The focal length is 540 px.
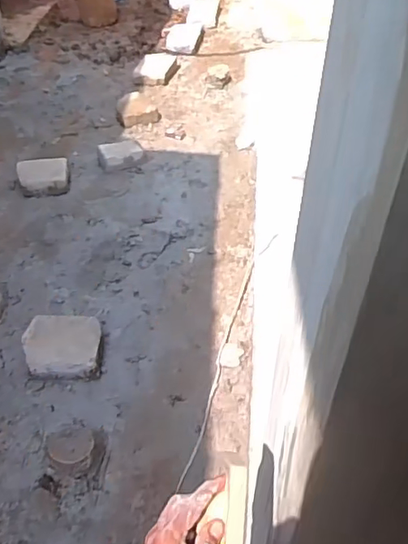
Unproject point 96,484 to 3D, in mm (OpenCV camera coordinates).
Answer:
(-265, 526, 1321)

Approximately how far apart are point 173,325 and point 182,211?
0.62 m

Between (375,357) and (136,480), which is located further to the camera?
(136,480)

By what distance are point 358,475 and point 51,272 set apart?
61.80 inches

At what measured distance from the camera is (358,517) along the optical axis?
21.55 inches

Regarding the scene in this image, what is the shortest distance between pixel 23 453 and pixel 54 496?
0.523 ft

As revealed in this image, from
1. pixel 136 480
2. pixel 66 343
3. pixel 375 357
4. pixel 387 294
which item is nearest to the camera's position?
pixel 387 294

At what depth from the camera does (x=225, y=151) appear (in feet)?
8.20

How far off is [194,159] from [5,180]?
0.84 metres

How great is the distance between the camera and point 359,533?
0.56 m

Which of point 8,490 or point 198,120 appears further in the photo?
point 198,120

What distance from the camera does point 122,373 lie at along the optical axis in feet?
5.22

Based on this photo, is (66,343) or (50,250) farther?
(50,250)

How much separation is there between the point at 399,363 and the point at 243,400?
1.12m

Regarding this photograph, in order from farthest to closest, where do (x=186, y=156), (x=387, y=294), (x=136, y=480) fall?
(x=186, y=156) > (x=136, y=480) > (x=387, y=294)

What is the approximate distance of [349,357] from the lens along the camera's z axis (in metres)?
0.37

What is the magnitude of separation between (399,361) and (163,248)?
168.8 cm

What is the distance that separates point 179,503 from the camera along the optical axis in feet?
1.83

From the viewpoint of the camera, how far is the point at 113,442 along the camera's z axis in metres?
1.41

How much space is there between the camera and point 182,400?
152.4cm

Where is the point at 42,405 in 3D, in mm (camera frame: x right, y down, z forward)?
(-460, 381, 1522)

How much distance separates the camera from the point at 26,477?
1.35 meters

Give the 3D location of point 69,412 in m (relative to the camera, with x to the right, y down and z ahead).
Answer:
(-0.374, 0.390, 1.486)
